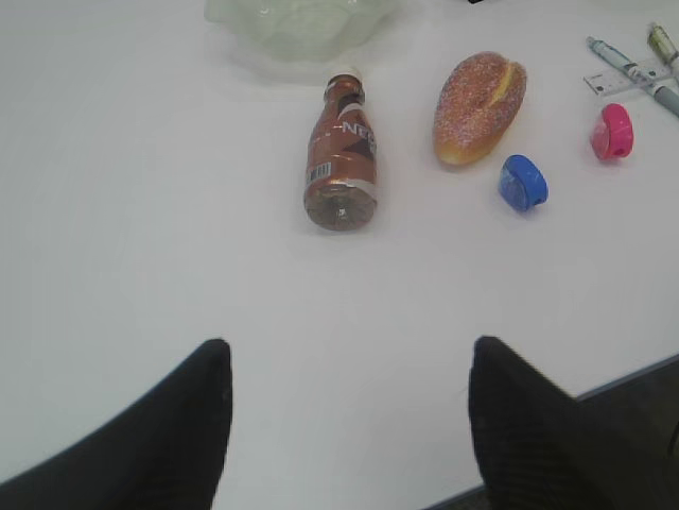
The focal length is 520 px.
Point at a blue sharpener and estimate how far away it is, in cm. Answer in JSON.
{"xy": [524, 190], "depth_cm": 39.0}
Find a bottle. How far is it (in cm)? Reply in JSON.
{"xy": [341, 202], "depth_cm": 39.5}
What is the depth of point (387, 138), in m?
0.483
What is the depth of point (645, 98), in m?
0.466
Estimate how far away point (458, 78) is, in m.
0.427
